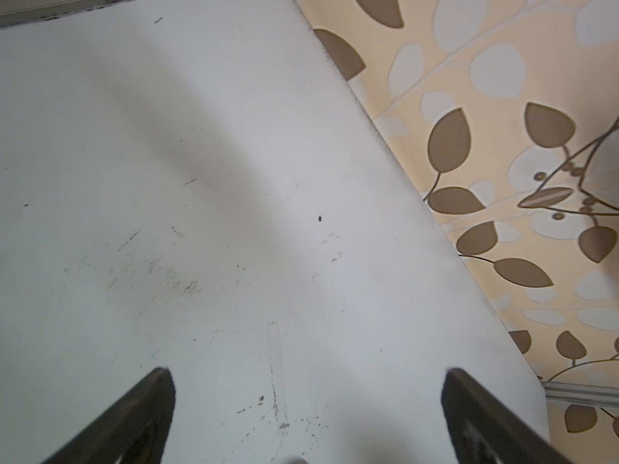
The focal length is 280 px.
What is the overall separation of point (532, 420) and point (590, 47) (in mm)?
722

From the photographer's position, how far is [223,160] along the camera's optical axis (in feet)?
0.897

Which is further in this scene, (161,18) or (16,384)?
(161,18)

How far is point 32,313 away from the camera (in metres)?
0.163

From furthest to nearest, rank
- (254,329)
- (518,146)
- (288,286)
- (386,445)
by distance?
(518,146) → (386,445) → (288,286) → (254,329)

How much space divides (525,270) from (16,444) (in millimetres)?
764

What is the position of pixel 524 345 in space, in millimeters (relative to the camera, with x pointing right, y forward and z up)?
(571, 735, -282)

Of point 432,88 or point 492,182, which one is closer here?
point 432,88

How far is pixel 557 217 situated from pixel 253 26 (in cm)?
58.5

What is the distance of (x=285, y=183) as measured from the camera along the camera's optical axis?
320 millimetres

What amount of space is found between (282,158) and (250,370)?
21.3cm

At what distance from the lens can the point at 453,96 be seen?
1.469 ft

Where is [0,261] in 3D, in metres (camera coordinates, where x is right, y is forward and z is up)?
(-0.180, 0.159, -0.016)

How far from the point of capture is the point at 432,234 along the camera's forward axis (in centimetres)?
54.4

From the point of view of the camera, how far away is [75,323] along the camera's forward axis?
0.174m

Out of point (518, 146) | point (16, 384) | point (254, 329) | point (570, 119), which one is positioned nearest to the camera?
point (16, 384)

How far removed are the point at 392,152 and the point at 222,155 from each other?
0.347m

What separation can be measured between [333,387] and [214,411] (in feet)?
0.423

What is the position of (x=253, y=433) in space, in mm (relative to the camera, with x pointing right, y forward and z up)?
(-46, 229, -156)

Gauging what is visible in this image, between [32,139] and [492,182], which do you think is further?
[492,182]

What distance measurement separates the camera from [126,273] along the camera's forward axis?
19.8 centimetres

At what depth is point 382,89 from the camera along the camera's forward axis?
0.486 metres

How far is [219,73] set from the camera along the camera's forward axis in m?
0.296
